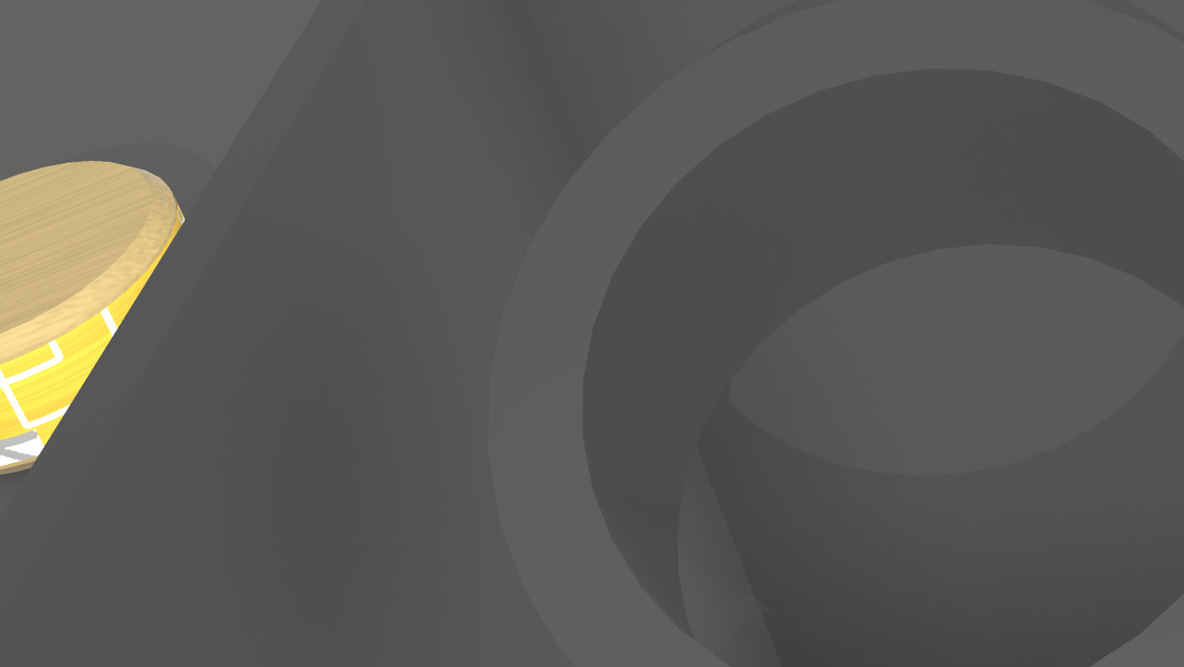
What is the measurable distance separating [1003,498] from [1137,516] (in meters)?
0.022

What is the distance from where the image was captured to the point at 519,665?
1.369ft

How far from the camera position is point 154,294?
0.349m

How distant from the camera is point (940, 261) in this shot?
0.457 meters

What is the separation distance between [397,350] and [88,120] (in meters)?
0.444

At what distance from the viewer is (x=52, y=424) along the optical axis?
2.172ft

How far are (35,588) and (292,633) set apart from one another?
0.055 metres

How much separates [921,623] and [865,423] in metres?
0.043

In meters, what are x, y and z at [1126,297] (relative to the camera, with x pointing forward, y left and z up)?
(0.453, -0.082, 0.006)

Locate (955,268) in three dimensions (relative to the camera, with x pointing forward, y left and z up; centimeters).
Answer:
(45.8, -5.6, 1.0)

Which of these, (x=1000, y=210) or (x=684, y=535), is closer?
(x=1000, y=210)

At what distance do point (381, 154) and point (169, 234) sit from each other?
28.8 cm

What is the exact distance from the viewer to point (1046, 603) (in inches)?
19.44

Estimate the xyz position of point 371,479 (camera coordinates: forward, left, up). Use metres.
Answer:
(0.382, 0.029, -0.019)

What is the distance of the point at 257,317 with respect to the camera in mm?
360

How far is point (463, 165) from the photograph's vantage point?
420 millimetres

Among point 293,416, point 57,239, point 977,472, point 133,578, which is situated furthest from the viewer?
point 57,239

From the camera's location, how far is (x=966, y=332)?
464 mm

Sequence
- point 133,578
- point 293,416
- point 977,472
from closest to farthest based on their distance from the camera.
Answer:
1. point 133,578
2. point 293,416
3. point 977,472

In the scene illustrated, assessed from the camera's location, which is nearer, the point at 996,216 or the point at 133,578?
the point at 133,578

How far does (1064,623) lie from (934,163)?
157 millimetres

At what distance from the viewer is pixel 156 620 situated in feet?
1.084

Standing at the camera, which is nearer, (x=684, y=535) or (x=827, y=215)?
(x=827, y=215)
